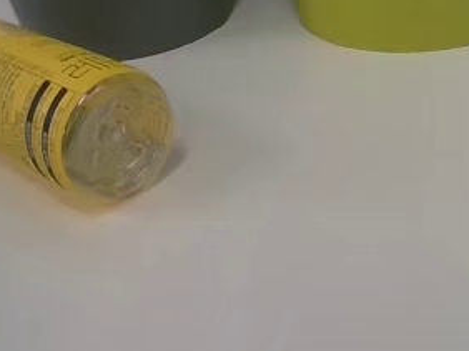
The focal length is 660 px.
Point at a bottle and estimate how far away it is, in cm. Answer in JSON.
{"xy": [64, 115], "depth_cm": 26.8}
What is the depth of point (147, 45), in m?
0.439
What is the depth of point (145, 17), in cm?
42.8
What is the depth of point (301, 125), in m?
0.351
